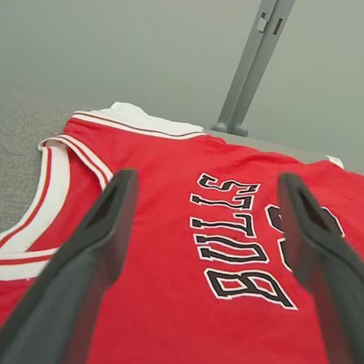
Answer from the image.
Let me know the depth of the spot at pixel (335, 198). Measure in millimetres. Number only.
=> 375
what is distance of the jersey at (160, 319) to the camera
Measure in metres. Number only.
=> 0.210
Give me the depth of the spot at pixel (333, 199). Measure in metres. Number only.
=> 0.373
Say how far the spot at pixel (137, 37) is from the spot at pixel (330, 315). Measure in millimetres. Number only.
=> 663
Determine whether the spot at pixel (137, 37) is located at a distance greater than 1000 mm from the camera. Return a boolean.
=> false
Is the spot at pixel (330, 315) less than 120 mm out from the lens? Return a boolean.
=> true
